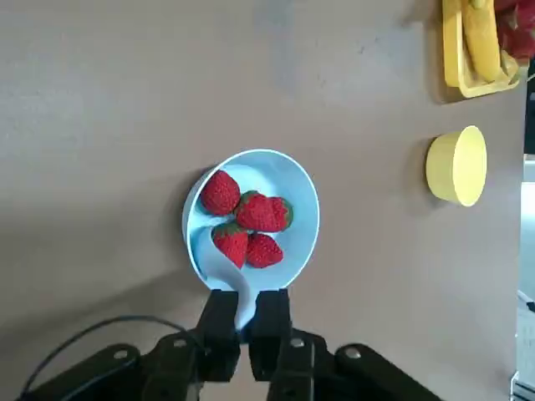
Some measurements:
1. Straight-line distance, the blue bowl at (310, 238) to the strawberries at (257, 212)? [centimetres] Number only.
6.0
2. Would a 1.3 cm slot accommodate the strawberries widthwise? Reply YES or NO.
NO
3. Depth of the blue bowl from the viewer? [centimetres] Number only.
28.7
